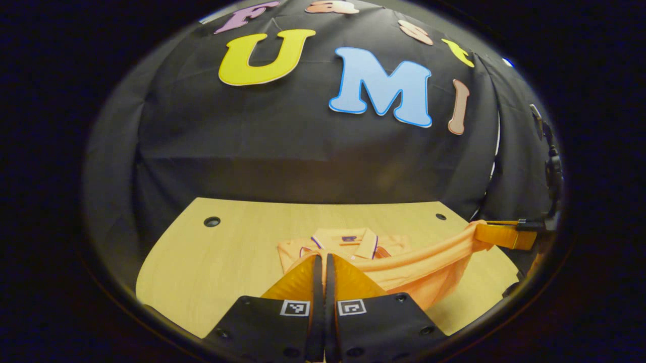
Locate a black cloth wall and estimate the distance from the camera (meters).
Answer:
(282,146), 0.480 meters

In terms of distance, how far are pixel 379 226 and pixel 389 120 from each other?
0.40 m

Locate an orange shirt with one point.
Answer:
(398, 269)

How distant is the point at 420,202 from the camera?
637 millimetres

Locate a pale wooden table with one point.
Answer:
[222, 262]

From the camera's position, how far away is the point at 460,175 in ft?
1.96

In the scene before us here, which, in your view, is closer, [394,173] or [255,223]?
[255,223]

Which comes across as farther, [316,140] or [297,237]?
[316,140]

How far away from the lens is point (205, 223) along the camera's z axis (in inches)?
15.04

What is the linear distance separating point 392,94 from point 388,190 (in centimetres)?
40.4

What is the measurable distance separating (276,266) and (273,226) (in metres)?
0.16

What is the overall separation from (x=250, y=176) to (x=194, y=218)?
10.11 inches

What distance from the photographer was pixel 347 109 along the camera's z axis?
45.1cm

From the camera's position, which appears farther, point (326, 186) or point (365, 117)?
point (326, 186)

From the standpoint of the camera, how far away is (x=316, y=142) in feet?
1.59

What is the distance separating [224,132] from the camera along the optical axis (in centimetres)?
43.4

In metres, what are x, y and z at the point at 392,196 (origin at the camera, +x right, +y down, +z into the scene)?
(0.279, 0.049, 0.601)

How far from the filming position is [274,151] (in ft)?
1.58

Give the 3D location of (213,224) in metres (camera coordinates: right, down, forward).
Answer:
(-0.324, 0.130, 0.387)

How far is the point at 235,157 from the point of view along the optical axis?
1.551 ft
